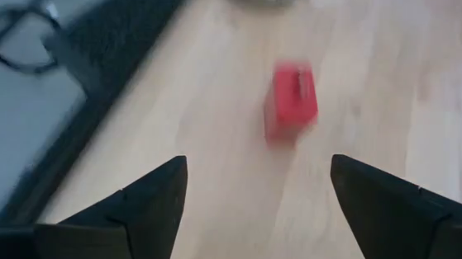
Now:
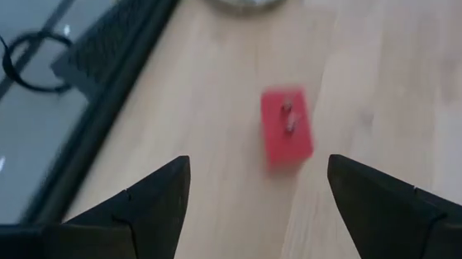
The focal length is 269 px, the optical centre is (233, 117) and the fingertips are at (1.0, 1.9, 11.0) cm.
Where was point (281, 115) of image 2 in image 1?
[292, 85]
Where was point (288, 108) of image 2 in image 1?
[303, 73]
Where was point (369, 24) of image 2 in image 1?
[363, 28]
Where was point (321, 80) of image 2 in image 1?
[320, 69]
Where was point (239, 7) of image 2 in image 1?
out of view
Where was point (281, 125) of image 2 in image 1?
[292, 93]
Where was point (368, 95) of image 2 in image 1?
[358, 88]
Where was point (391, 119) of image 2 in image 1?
[375, 110]
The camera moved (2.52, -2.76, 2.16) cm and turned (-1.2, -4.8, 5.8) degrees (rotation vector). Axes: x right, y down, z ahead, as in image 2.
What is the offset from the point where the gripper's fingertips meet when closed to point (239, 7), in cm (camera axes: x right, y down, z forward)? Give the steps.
Same point in image 1: out of view, so can't triangulate
Depth ≈ 25.0 cm
Right of the camera = (x - centre x) · depth / focal length = (239 - 233) · 25.0 / 269 = 0.6 cm
Down from the camera = (y - centre y) · depth / focal length = (7 - 117) · 25.0 / 269 = -10.2 cm
From the fingertips = (right, down, depth) - fingertips = (0.6, -10.2, 25.0) - (1.0, 1.9, 11.0) = (-0.4, -12.1, 14.0) cm
Would closing now pinch that exact spot? no
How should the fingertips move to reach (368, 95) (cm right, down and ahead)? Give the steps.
Same point in image 1: (358, 88)
Lens distortion: small
Without the rotation = (358, 88) rotated by (1.2, 4.8, -5.8) degrees = (383, 67)
Shift in y = 67 - 95 = -28 px
Pixels from centre = 67 - 117 = -50 px
Depth = (focal length · move down - pixels from centre · move ahead) / shift = (269 · (-2.76) - (-50) · 2.16) / (-28) = (-742.44 - (-108)) / (-28) = -634.44 / (-28) = 22.7 cm
Right of the camera = (x - centre x) · depth / focal length = (368 - 233) · 22.7 / 269 = 11.4 cm
Down from the camera = (y - centre y) · depth / focal length = (95 - 117) · 22.7 / 269 = -1.9 cm
From the fingertips = (right, down, depth) - fingertips = (11.4, -1.9, 22.7) - (1.0, 1.9, 11.0) = (10.4, -3.8, 11.7) cm
Would closing now pinch that exact spot? no
